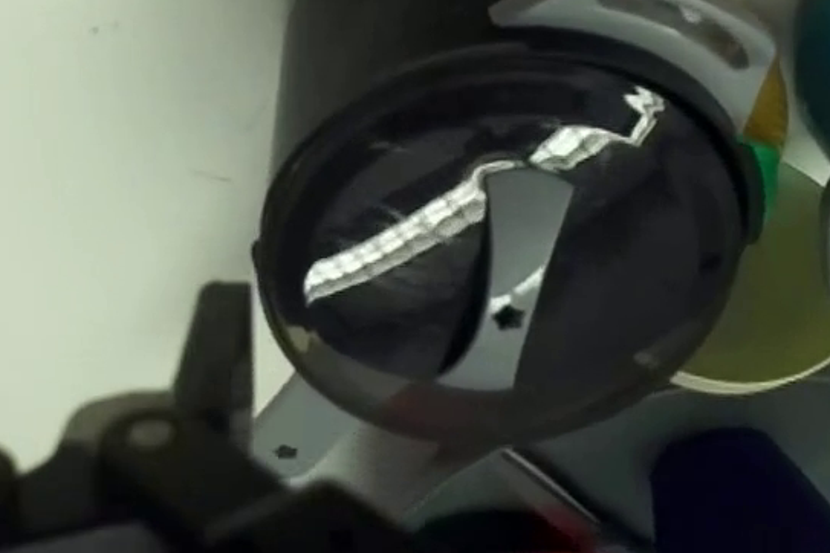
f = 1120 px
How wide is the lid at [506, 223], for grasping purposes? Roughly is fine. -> It's about 4 inches across.
